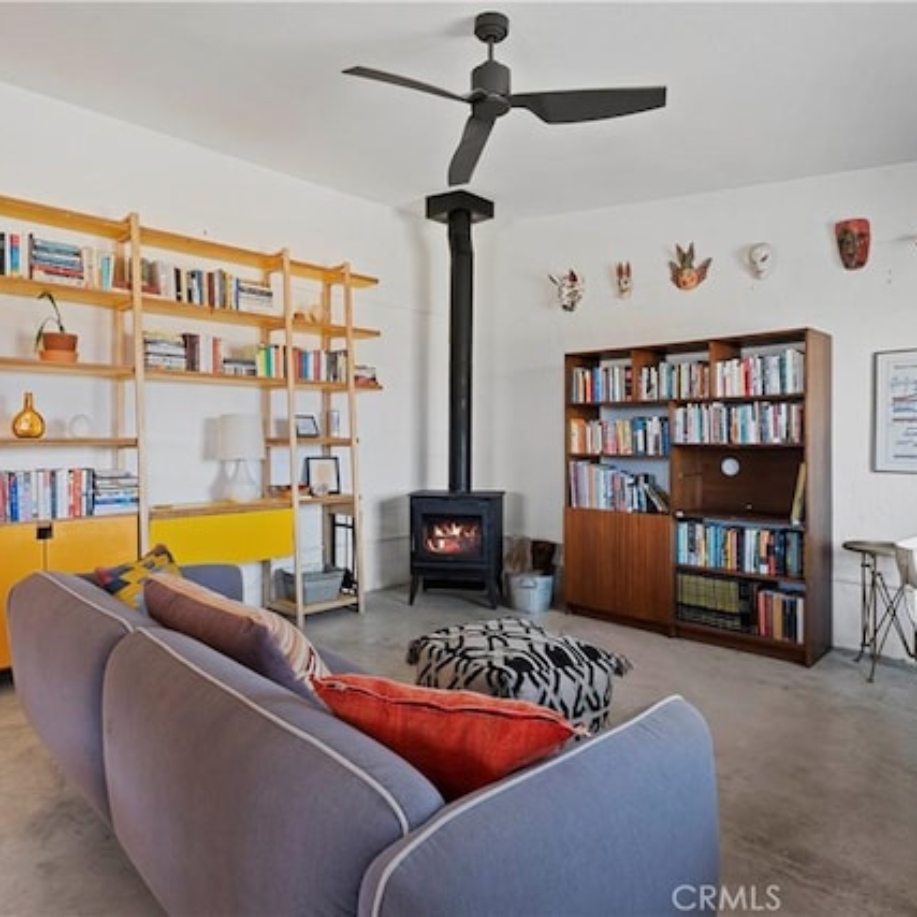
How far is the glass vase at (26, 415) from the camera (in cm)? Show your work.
Edges: (28, 391), (28, 439)
Real size ≈ 22.8 cm
Size in the image = 439 − 391 = 48 px
Focal length ≈ 710 px
Distance = focal length × real size ÷ size in the image = 710 × 22.8 ÷ 48 = 337.2 cm
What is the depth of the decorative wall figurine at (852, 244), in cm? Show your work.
Edges: (852, 217), (852, 271)
Real size ≈ 30.0 cm
Size in the image = 271 − 217 = 54 px
Distance = focal length × real size ÷ size in the image = 710 × 30.0 ÷ 54 = 394.4 cm
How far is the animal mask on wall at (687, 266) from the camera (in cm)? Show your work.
Edges: (690, 243), (690, 290)
Real size ≈ 30.9 cm
Size in the image = 290 − 243 = 47 px
Distance = focal length × real size ÷ size in the image = 710 × 30.9 ÷ 47 = 466.8 cm
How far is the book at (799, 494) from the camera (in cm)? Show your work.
Edges: (801, 462), (796, 525)
Real size ≈ 33.8 cm
Size in the image = √((801 − 796)² + (525 − 462)²) = 63 px
Distance = focal length × real size ÷ size in the image = 710 × 33.8 ÷ 63 = 380.9 cm
